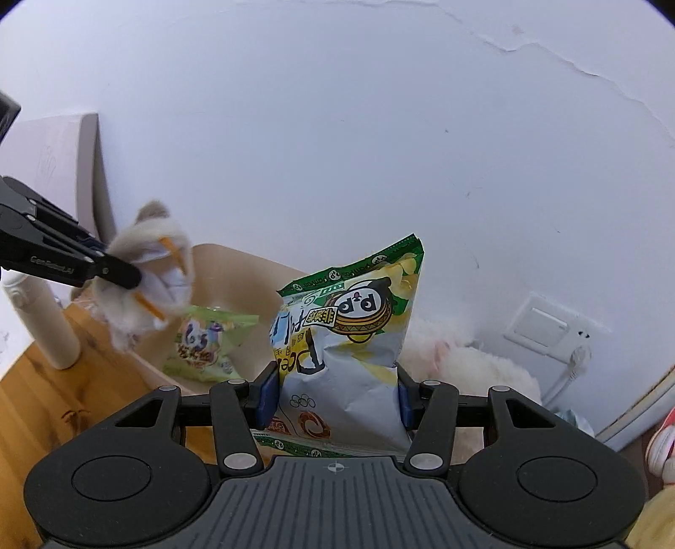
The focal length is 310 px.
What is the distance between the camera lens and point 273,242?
16.48 inches

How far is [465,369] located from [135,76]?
60.5cm

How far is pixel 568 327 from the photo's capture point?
0.370 meters

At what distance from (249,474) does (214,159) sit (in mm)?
410

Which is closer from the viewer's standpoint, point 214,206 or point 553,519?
point 553,519

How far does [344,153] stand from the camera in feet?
1.082

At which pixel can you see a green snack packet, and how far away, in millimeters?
(207, 342), 345 millimeters

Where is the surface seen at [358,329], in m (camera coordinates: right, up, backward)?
(0.005, -0.012, -0.109)

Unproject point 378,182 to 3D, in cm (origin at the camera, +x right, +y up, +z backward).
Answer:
(4.2, 13.2, -35.5)

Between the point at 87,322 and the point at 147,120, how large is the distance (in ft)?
1.090

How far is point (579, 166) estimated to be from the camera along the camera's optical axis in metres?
0.261

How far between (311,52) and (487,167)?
0.750 feet

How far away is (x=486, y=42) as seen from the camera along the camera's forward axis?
225mm

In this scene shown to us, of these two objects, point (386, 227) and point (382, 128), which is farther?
point (386, 227)

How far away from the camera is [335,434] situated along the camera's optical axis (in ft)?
0.355

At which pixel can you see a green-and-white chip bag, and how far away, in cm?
(350, 338), 10.9 cm

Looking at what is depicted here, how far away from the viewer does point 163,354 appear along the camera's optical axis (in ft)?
1.147

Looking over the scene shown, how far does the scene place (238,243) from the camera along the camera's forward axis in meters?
0.436

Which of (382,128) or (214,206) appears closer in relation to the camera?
(382,128)
